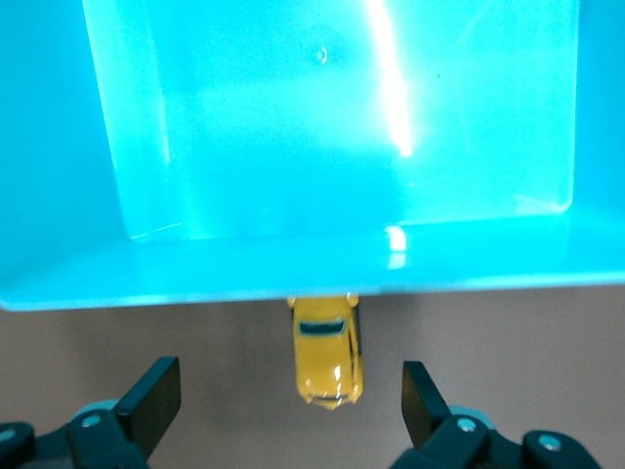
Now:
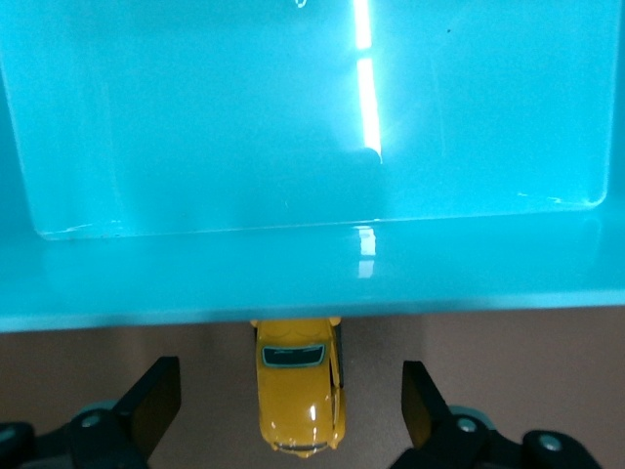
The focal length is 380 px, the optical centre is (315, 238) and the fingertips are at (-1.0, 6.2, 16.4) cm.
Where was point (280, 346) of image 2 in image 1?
[311, 321]
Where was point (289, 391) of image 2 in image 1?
[319, 356]
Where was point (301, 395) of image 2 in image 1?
[327, 359]
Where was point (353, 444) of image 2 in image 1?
[370, 401]
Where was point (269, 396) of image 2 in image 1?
[303, 360]
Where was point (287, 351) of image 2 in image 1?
[316, 325]
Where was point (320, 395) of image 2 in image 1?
[342, 359]
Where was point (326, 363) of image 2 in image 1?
[346, 334]
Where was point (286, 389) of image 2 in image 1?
[316, 354]
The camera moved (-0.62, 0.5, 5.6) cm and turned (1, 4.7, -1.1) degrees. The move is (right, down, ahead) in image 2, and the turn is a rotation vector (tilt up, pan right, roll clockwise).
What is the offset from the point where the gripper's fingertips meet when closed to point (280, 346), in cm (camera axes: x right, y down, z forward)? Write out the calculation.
In image 1: (311, 321)
Lens distortion: small
Corrected for the turn = (311, 321) rotated by (-1, -4.7, 1.1) degrees = (278, 328)
Shift in y = 328 - 346 = -18 px
Pixels from centre = 328 - 238 = 90 px
Depth = (focal length * move down - pixels from centre * move ahead) / shift = (380 * 0.5 - 90 * 5.6) / (-18) = (190 - 504) / (-18) = -314 / (-18) = 17.4 cm
Right of the camera = (x - centre x) * depth / focal length = (280 - 315) * 17.4 / 380 = -1.6 cm
Down from the camera = (y - centre y) * depth / focal length = (346 - 238) * 17.4 / 380 = 4.9 cm
From the fingertips = (right, down, depth) - fingertips = (-1.6, 4.9, 17.4) - (-1.0, 6.2, 16.4) = (-0.6, -1.3, 1.0) cm
Between the fingers? maybe
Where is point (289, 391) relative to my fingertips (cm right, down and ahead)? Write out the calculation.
In image 1: (319, 356)
Lens distortion: small
Corrected for the turn = (319, 356) rotated by (-1, -4.7, 1.1) degrees = (285, 363)
Shift in y = 363 - 391 = -28 px
Pixels from centre = 363 - 238 = 125 px
Depth = (focal length * move down - pixels from centre * move ahead) / shift = (380 * 0.5 - 125 * 5.6) / (-28) = (190 - 700) / (-28) = -510 / (-28) = 18.2 cm
Right of the camera = (x - centre x) * depth / focal length = (289 - 315) * 18.2 / 380 = -1.2 cm
Down from the camera = (y - centre y) * depth / focal length = (391 - 238) * 18.2 / 380 = 7.3 cm
From the fingertips = (right, down, depth) - fingertips = (-1.2, 7.3, 18.2) - (-1.0, 6.2, 16.4) = (-0.2, 1.1, 1.8) cm
Between the fingers? no
